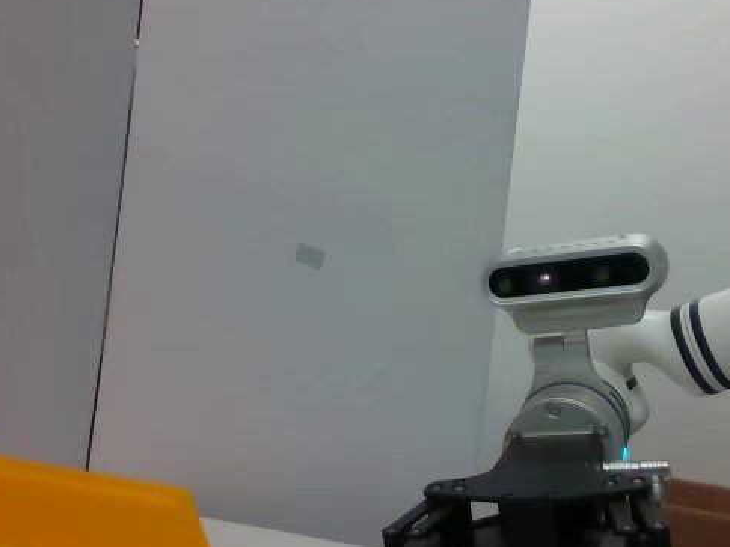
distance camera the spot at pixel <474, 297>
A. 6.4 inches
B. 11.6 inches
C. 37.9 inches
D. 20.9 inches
C
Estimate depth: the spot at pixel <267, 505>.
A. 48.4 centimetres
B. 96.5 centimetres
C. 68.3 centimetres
B
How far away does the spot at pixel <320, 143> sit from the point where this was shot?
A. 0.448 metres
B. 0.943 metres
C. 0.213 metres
B
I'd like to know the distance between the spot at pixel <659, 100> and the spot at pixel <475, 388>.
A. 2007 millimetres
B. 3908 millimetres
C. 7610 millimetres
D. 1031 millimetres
A
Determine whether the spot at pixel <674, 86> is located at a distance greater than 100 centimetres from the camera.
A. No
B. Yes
B
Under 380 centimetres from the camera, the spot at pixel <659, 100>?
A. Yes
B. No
A
